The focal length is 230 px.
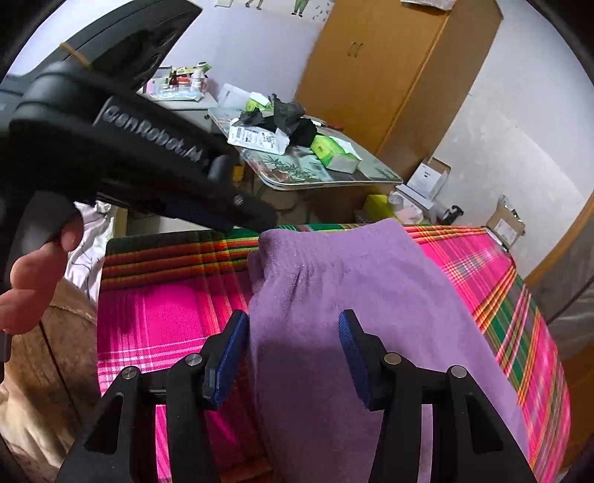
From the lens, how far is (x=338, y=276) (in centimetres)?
14.6

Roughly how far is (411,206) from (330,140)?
2.475ft

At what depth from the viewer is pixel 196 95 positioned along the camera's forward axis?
73.3 cm

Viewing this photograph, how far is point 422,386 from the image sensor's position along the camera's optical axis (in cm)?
6.1

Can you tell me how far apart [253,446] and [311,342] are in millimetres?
65

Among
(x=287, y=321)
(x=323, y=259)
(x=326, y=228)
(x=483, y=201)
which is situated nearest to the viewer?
(x=287, y=321)

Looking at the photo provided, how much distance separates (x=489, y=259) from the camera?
0.327 meters

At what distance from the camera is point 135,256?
12.5cm

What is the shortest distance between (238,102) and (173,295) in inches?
41.74

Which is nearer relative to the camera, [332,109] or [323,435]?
[323,435]

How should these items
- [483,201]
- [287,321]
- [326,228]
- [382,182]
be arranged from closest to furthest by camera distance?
[287,321], [326,228], [382,182], [483,201]

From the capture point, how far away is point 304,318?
0.124 metres

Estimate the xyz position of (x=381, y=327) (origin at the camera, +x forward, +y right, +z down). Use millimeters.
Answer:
(131, 53, 44)

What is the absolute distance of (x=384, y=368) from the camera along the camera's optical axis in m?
0.070

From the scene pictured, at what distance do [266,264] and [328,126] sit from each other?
1034mm

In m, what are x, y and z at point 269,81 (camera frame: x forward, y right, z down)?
(1.162, -0.170, -1.119)

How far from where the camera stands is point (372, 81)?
0.816m

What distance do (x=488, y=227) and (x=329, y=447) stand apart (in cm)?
127.9

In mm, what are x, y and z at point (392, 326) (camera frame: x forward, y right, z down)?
(133, 62, 45)

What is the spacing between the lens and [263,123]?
60.8cm

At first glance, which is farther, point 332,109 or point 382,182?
point 332,109

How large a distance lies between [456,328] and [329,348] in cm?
11.3

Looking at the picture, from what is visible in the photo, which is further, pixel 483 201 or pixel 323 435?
pixel 483 201
